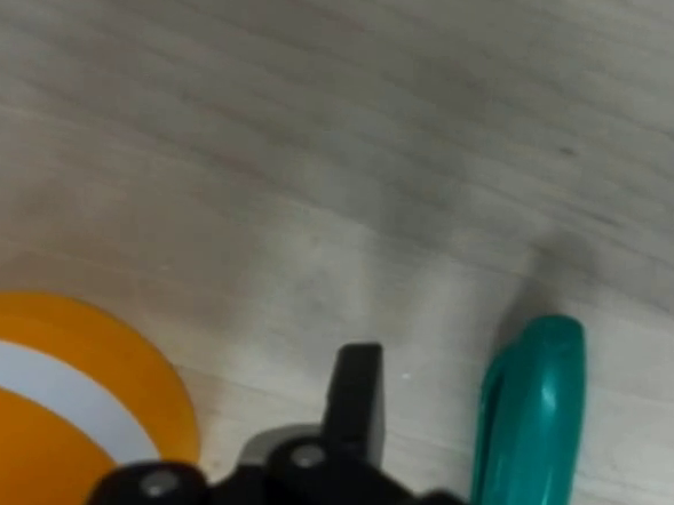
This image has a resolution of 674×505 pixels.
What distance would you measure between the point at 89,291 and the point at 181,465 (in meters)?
0.069

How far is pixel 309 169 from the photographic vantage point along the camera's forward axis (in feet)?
0.526

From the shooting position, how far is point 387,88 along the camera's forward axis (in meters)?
0.154

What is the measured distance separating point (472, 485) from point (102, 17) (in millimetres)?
113

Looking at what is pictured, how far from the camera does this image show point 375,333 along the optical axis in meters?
0.170

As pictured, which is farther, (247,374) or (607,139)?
(247,374)

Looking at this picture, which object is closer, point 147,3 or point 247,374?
point 147,3

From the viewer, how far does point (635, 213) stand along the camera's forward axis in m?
0.156

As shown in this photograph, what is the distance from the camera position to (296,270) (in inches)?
6.59

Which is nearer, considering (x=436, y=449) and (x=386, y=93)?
(x=386, y=93)

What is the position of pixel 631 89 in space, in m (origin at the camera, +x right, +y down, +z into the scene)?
(0.054, -0.030, 0.149)

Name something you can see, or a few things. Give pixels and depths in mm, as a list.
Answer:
- marker (532, 435): 153 mm

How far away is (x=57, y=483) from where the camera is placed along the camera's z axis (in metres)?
0.127

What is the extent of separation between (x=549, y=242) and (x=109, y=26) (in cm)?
8.9

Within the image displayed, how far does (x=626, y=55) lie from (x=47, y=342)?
0.375 ft

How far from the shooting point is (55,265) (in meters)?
0.172

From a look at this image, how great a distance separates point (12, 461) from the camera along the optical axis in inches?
4.91

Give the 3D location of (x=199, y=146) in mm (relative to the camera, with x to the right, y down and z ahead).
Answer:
(-25, -19, 161)
